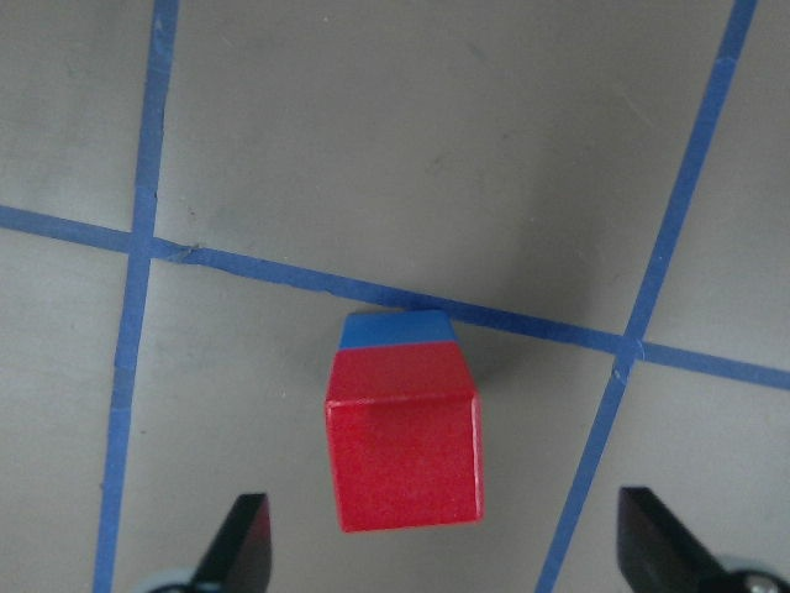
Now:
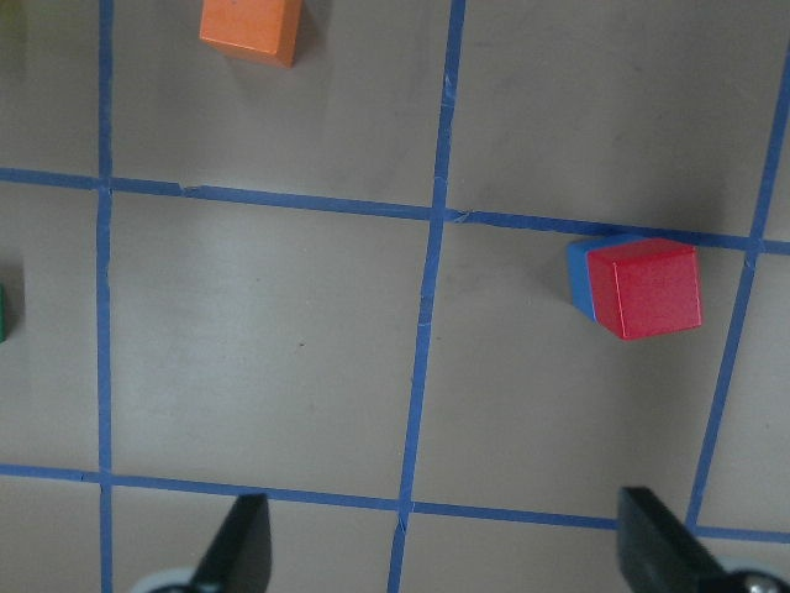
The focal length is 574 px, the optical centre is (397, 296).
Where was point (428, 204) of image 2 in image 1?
[127, 227]
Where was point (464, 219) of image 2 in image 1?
[184, 257]
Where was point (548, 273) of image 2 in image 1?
[316, 355]
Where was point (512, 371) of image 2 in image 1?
[256, 489]
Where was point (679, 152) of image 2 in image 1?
[531, 196]
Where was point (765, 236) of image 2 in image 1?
[648, 337]
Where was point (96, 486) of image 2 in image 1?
out of view
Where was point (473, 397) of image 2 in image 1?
[196, 519]
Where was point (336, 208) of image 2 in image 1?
out of view
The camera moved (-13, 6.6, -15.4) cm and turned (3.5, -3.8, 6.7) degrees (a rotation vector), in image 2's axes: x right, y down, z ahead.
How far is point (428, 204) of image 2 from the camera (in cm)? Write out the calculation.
Match in image 1: (127, 227)
Lens distortion: small
Without the rotation = (127, 227) rotated by (-3.5, 3.8, -6.7) degrees = (169, 292)
Shift in x = 169 - 428 = -259 px
Pixels from centre = 169 - 397 = -228 px
Depth = (focal length · move right - pixels from centre · move ahead) / shift = (574 · (-13) - (-228) · (-15.4)) / (-259) = (-7462 - 3511.2) / (-259) = -10973.2 / (-259) = 42.4 cm
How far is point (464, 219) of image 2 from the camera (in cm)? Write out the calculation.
Match in image 1: (184, 257)
Lens distortion: small
Without the rotation = (184, 257) rotated by (-3.5, 3.8, -6.7) degrees = (225, 315)
Shift in x = 225 - 464 = -239 px
Pixels from centre = 225 - 397 = -172 px
Depth = (focal length · move right - pixels from centre · move ahead) / shift = (574 · (-13) - (-172) · (-15.4)) / (-239) = (-7462 - 2648.8) / (-239) = -10110.8 / (-239) = 42.3 cm
